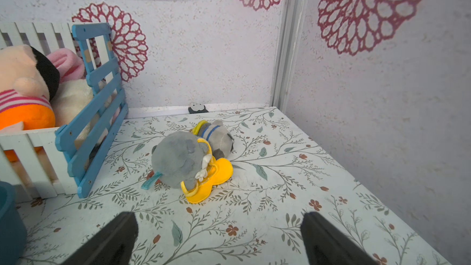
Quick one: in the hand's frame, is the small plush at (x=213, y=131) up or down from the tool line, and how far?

Down by 7.2 centimetres

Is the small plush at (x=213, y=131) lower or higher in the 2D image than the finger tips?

Higher

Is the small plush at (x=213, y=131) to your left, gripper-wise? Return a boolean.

True

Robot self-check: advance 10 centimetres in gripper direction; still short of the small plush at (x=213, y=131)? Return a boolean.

True

